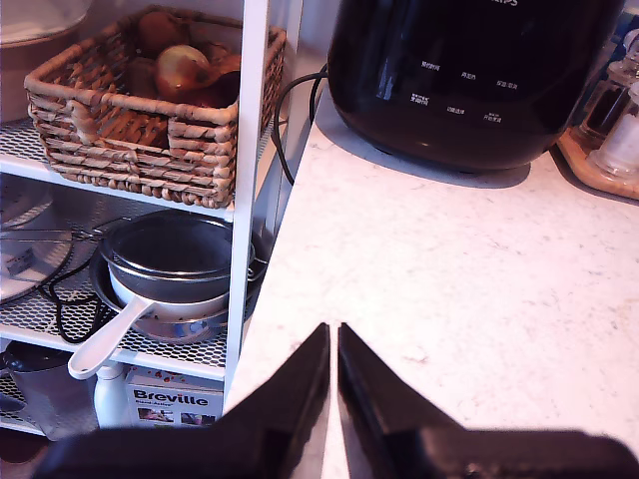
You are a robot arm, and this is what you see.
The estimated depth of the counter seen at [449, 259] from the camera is 13.5 in.
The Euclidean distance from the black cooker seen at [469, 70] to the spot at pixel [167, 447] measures 14.4 in.
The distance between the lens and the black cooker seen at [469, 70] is 14.0 in.
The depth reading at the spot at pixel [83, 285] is 29.9 in.
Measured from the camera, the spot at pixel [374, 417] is 3.2 in away.
